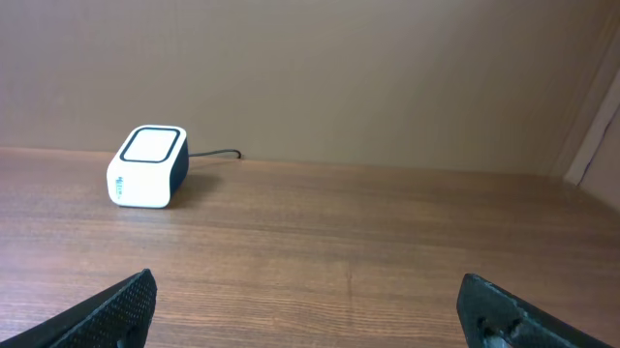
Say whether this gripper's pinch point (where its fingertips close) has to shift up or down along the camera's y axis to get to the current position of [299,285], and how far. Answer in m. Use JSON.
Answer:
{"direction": "down", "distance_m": 0.088}

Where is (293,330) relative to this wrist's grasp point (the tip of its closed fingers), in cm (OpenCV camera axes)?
(-1.3, 11.2, 19.6)

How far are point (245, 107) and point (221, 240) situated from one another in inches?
11.14

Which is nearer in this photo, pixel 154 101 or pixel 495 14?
pixel 495 14

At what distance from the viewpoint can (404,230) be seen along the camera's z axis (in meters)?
0.445

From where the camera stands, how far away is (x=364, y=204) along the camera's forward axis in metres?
0.503

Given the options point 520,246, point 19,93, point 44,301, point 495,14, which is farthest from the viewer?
point 19,93

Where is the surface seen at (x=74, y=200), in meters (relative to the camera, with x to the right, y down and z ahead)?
(-0.347, 0.042, 0.463)

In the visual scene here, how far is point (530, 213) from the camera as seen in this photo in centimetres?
50.8

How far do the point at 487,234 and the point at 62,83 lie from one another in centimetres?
76.3

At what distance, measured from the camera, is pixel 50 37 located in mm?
537

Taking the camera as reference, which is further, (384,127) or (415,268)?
(384,127)

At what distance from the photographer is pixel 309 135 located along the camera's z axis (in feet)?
2.021

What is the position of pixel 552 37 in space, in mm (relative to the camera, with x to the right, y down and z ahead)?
(418, -232, 530)

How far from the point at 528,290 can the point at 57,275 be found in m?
0.518

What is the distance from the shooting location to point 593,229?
47.4cm

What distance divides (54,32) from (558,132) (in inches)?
37.03

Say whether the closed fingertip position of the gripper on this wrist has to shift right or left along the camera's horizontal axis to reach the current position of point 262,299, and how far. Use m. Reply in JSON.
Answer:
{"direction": "left", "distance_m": 0.046}

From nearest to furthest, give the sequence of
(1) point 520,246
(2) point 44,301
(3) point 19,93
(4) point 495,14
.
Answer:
(2) point 44,301
(1) point 520,246
(4) point 495,14
(3) point 19,93

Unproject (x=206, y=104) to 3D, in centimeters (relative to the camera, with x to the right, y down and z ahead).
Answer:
(-18.9, -12.8, 59.0)

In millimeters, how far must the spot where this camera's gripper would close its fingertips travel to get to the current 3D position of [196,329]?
241

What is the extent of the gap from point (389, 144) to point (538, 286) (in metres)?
0.339

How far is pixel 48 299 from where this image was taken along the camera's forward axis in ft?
1.000

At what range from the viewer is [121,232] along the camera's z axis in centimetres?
40.4

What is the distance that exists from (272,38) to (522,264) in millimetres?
500

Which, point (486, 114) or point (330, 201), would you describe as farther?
point (486, 114)

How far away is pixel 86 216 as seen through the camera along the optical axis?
0.433 meters
